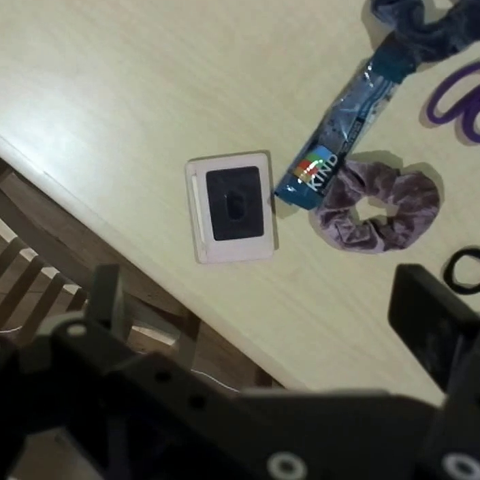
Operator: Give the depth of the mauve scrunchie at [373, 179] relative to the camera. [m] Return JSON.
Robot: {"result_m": 0.463}
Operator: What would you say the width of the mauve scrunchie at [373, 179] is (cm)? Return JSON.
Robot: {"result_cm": 10.4}
